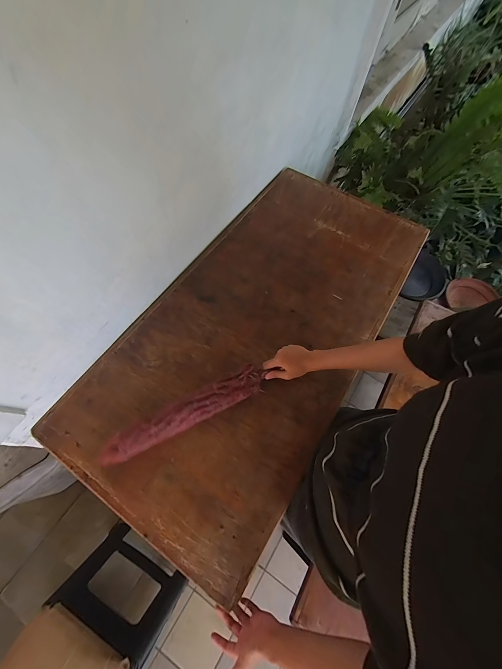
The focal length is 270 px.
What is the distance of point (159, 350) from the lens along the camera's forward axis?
688 mm

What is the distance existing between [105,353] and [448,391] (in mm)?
694

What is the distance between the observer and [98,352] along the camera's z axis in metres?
0.661

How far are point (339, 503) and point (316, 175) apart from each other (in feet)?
5.539

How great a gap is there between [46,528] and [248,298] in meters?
1.305

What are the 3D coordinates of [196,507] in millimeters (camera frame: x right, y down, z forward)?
(-113, 355, 553)

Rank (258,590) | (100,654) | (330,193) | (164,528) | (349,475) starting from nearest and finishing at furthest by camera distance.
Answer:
1. (349,475)
2. (164,528)
3. (100,654)
4. (330,193)
5. (258,590)

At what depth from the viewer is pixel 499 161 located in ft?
4.123

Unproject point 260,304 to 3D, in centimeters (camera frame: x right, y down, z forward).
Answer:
(2.7, -8.5, 75.6)

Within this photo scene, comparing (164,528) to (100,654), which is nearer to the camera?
(164,528)

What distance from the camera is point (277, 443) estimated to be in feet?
1.986

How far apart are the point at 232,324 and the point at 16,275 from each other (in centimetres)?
44.8

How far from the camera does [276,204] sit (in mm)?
929

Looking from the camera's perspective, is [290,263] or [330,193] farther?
[330,193]

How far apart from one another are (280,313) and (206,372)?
25.5cm

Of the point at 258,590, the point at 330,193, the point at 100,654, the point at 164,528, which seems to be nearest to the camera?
the point at 164,528

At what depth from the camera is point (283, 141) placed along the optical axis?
1.302 meters

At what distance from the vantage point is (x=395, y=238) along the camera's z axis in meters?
0.864

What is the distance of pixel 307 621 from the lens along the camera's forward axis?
2.183ft

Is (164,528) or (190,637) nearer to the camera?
(164,528)

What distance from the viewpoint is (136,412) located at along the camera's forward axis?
63.0 centimetres

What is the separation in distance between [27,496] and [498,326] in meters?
1.341

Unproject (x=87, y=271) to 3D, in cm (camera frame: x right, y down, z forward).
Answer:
(-31.5, -12.2, 51.8)
